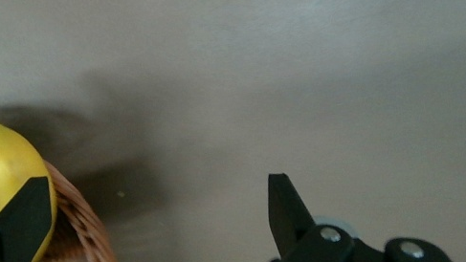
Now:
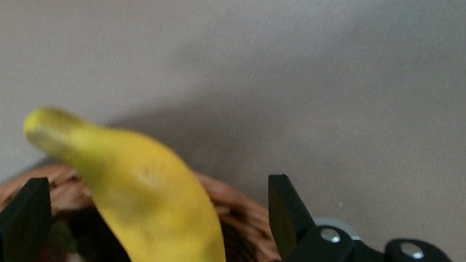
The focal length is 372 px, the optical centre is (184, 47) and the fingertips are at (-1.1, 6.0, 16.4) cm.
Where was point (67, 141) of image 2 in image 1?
out of view
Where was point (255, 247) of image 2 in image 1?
[76, 232]
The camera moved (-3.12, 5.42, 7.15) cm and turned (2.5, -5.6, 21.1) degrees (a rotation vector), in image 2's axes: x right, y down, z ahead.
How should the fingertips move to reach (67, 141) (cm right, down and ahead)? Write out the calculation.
Match in image 1: out of view, so can't triangulate
Estimated depth ≈ 14.5 cm
Right of the camera = (x - centre x) × depth / focal length = (67 - 184) × 14.5 / 372 = -4.6 cm
Down from the camera = (y - centre y) × depth / focal length = (141 - 47) × 14.5 / 372 = 3.7 cm
Offset = (right, down, depth) - fingertips = (-4.6, 3.7, 14.5) - (-1.1, 6.0, 16.4) = (-3.5, -2.3, -1.9) cm
Would closing now pinch that exact spot? no
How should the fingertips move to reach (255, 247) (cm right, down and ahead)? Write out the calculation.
Match in image 1: (76, 232)
Lens distortion: small
Without the rotation = (76, 232) rotated by (-2.5, 5.6, -21.1) degrees = (188, 270)
Parallax in x = 188 - 255 = -67 px
Pixels from centre = 188 - 184 = 4 px
Depth = (focal length × move right - pixels from centre × move ahead) / parallax = (372 × (-3.12) - 4 × 7.15) / (-67) = (-1160.64 - 28.6) / (-67) = -1189.24 / (-67) = 17.7 cm
Right of the camera = (x - centre x) × depth / focal length = (255 - 184) × 17.7 / 372 = 3.4 cm
Down from the camera = (y - centre y) × depth / focal length = (247 - 47) × 17.7 / 372 = 9.5 cm
Offset = (right, down, depth) - fingertips = (3.4, 9.5, 17.7) - (-1.1, 6.0, 16.4) = (4.5, 3.5, 1.3) cm
Would closing now pinch that exact spot? no
